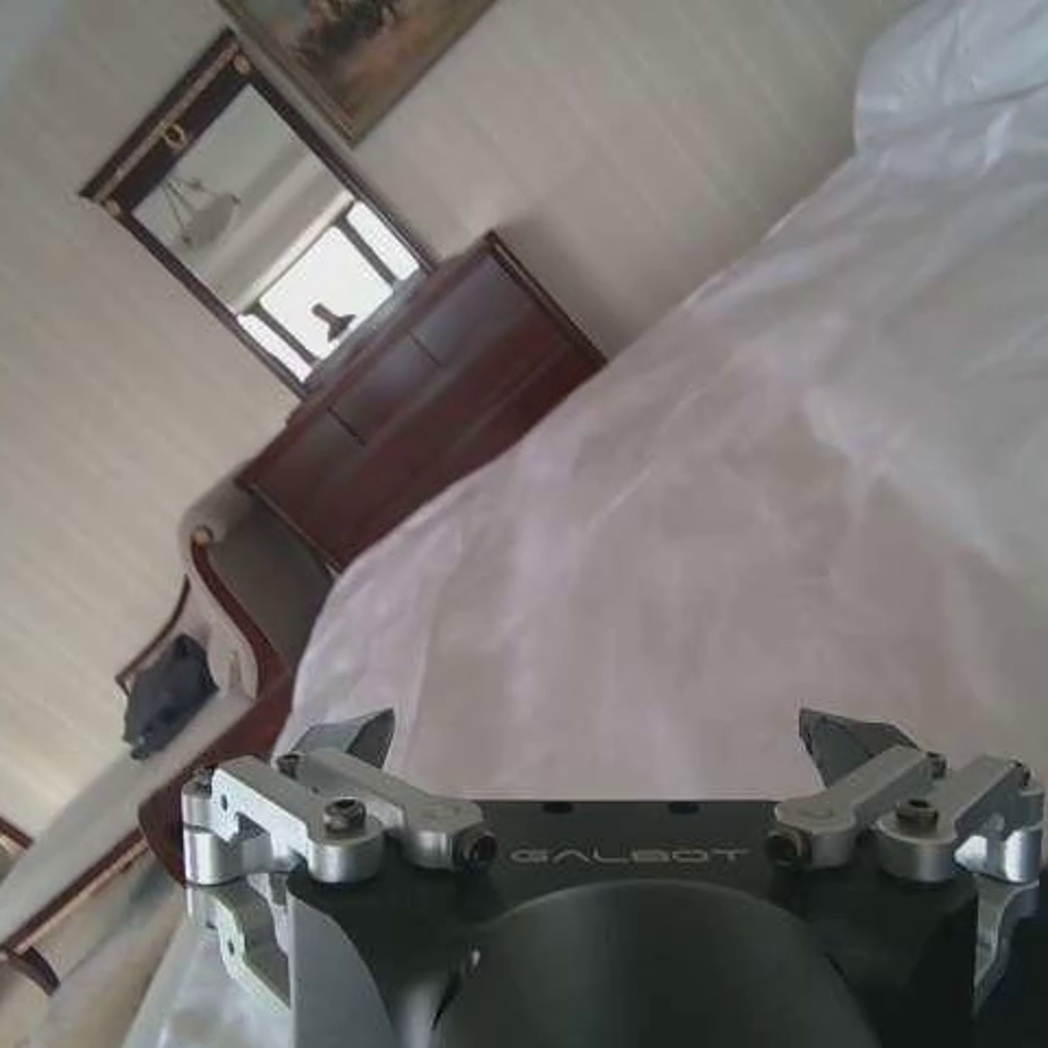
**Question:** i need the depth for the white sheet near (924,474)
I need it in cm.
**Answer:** About 44.8 centimeters.

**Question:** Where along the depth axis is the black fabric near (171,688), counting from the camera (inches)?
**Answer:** 115.3 inches, roughly.

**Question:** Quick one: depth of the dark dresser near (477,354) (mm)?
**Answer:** The camera is 2695 millimeters from the dark dresser near (477,354).

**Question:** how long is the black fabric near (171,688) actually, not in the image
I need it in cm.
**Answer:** Estimated 41.0 centimeters.

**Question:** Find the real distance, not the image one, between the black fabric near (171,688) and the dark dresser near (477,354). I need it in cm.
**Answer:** Best guess: 155.4 centimeters.

